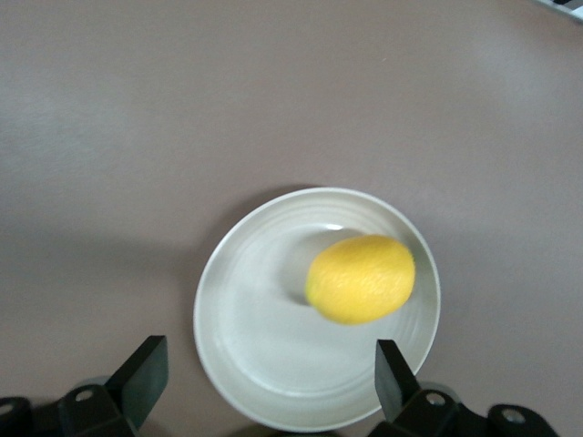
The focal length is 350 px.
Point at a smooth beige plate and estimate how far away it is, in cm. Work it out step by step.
Location: (246, 338)
Edge pixels: (224, 398), (407, 219)
Apparent size = √((407 − 224)² + (398 − 219)²) = 256 px
Actual size ≈ 19.7 cm
Distance = focal length × actual size / apparent size = 350 × 19.7 / 256 = 26.9 cm
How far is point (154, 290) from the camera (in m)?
0.28
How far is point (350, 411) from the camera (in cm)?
29.7
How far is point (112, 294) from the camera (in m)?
0.27
